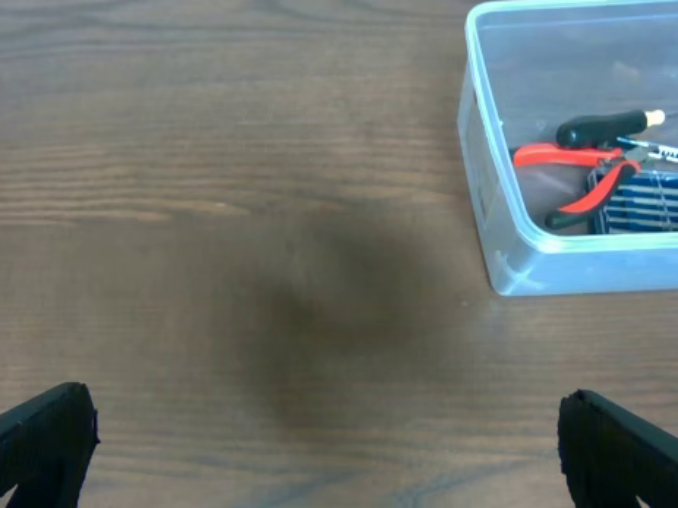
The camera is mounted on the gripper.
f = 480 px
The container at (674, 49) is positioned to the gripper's right.
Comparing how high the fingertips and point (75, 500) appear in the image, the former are higher.
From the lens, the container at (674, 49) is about 347 millimetres away.
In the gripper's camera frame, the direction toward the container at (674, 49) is up.
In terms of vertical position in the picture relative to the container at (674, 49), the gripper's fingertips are further down.
